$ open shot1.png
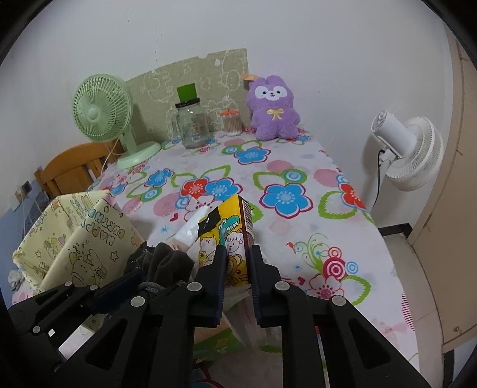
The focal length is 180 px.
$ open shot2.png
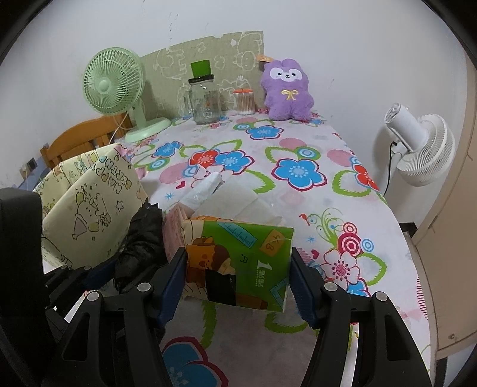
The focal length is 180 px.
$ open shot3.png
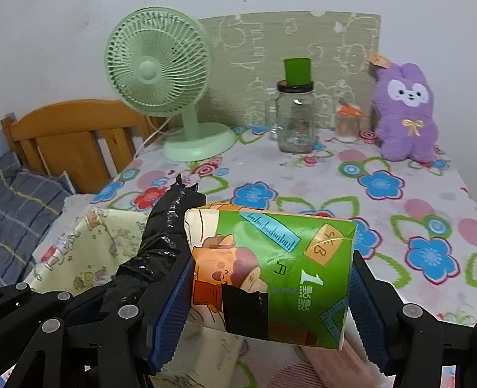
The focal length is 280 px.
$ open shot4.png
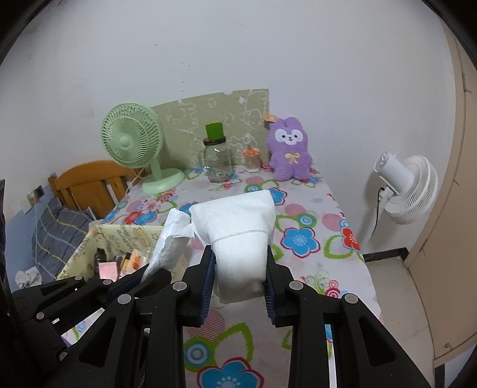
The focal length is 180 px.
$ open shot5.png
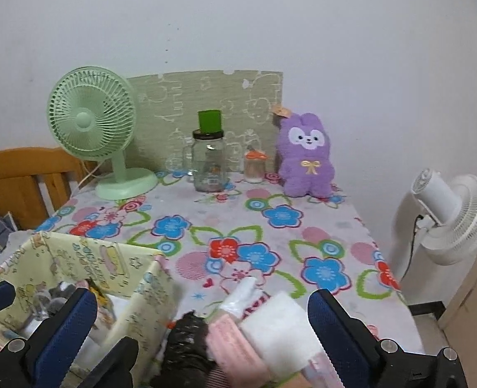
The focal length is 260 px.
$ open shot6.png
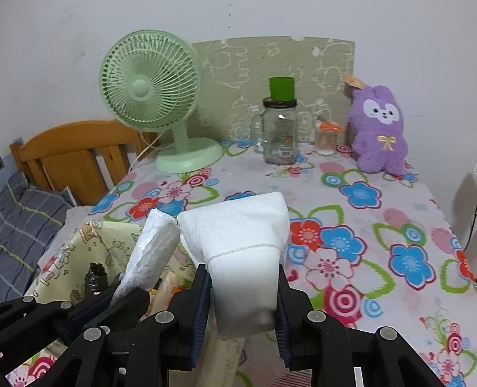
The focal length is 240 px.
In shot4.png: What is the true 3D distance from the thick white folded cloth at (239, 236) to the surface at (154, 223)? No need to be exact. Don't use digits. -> four hundred seventeen millimetres
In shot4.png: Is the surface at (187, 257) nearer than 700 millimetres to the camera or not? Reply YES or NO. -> YES
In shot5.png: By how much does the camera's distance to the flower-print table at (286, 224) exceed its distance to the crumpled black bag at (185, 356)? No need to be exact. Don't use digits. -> two hundred eighty millimetres
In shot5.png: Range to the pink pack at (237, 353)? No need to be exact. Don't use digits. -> two hundred twenty-two millimetres
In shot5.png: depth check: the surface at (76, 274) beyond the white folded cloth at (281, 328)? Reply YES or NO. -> YES
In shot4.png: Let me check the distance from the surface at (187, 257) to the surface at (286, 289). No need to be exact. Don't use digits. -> three hundred five millimetres
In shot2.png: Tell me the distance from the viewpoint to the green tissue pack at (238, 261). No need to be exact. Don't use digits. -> one hundred millimetres
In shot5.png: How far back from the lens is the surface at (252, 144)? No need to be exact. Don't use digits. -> seven hundred two millimetres
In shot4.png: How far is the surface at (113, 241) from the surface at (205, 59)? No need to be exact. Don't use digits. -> six hundred twenty-four millimetres
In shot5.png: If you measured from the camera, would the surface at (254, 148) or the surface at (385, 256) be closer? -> the surface at (254, 148)
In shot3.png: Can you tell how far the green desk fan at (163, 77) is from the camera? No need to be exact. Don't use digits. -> four hundred forty-seven millimetres
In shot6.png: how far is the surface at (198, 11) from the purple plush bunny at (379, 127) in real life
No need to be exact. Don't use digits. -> five hundred seventeen millimetres
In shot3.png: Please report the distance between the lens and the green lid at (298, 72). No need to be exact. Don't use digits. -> four hundred seventy millimetres
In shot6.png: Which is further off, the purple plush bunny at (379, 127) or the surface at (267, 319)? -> the purple plush bunny at (379, 127)
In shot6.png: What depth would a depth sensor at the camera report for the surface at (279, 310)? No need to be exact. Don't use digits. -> eighty-one millimetres
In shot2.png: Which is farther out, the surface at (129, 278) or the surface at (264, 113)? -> the surface at (264, 113)
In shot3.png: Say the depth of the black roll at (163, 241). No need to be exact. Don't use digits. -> one hundred fifty-three millimetres
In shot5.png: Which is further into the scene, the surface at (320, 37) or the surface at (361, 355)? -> the surface at (320, 37)
